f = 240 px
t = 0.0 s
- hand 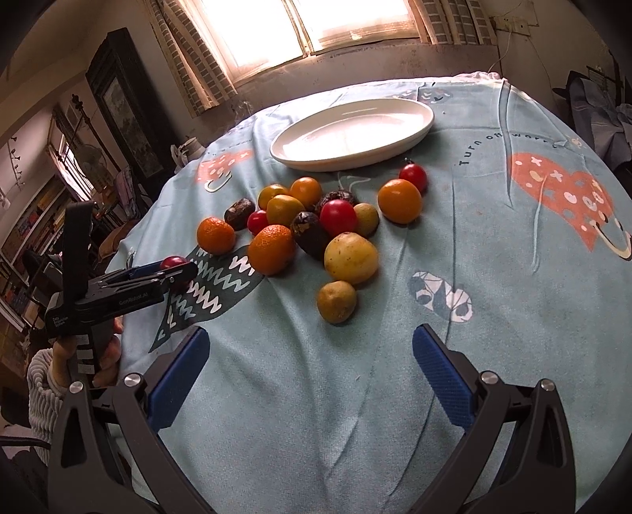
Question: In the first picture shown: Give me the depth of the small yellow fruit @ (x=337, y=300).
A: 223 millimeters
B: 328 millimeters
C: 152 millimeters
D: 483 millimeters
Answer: C

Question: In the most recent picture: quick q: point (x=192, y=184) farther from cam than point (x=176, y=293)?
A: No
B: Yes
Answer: B

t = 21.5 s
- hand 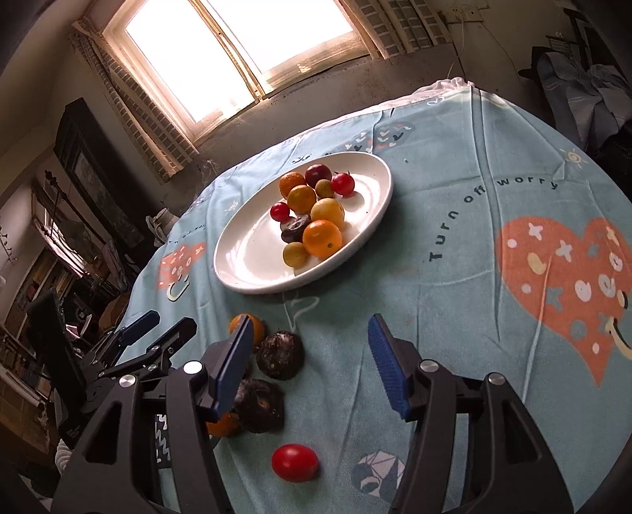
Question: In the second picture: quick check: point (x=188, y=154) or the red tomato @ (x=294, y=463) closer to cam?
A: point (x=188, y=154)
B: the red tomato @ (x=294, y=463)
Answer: B

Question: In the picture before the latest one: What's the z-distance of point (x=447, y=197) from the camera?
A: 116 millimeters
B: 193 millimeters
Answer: B

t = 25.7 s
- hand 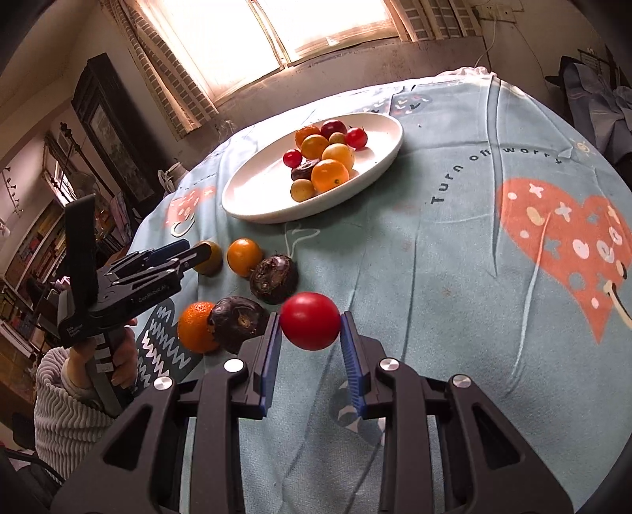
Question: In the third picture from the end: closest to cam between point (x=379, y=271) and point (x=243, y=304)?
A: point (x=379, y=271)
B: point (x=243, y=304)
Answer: A

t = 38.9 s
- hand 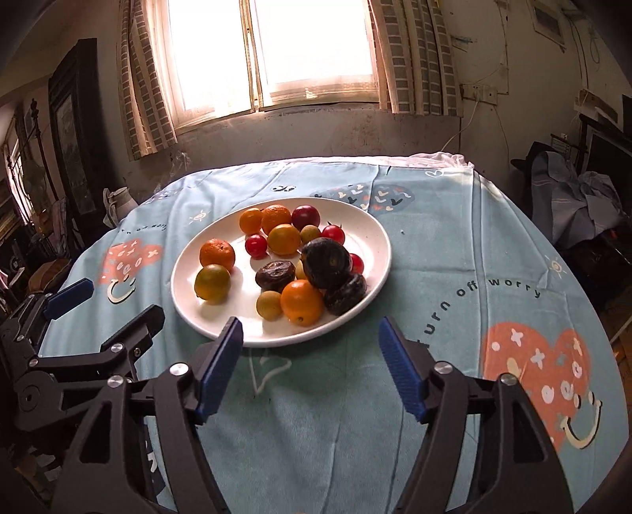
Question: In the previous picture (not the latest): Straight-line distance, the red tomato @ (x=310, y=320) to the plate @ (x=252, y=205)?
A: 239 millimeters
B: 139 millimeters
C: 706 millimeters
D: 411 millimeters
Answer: A

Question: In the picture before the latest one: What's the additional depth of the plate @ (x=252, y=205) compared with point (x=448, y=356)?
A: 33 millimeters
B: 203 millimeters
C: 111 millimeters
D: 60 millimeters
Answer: B

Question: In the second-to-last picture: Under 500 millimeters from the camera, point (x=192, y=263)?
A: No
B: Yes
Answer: B

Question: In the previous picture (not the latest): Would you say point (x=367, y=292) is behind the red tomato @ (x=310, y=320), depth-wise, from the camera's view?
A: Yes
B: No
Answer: A

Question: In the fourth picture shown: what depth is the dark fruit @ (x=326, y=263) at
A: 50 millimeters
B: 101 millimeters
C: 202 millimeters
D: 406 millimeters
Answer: C

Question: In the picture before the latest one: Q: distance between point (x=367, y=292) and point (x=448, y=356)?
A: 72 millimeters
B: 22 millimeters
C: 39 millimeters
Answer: A

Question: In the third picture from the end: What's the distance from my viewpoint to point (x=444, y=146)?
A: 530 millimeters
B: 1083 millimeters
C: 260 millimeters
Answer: C

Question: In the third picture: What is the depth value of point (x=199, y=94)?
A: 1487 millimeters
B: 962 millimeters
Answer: B

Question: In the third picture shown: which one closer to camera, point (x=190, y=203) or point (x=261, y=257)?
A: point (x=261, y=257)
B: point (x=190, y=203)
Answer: A

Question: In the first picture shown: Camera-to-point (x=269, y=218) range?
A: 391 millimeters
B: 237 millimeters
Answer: B

